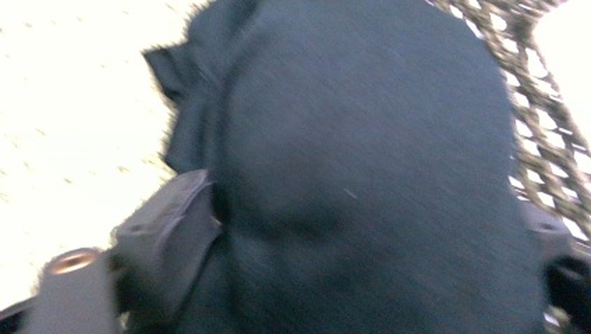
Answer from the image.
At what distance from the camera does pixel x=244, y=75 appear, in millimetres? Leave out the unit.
83
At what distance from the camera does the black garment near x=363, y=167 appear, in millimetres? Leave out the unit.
65
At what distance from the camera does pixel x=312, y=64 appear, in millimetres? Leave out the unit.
75
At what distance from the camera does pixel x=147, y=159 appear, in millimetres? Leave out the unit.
132
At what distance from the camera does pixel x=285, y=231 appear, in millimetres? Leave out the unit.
71
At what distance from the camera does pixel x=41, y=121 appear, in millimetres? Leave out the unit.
124
